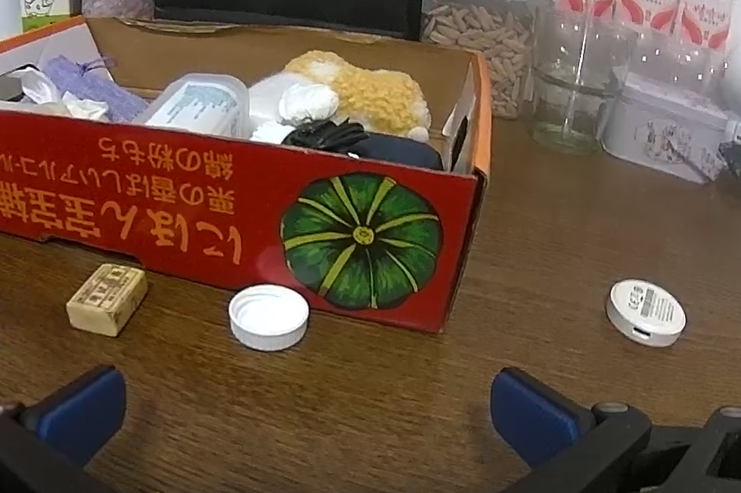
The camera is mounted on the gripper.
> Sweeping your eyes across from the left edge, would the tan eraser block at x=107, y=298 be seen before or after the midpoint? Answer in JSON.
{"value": "before"}
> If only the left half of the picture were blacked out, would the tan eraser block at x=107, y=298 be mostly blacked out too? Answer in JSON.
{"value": "yes"}
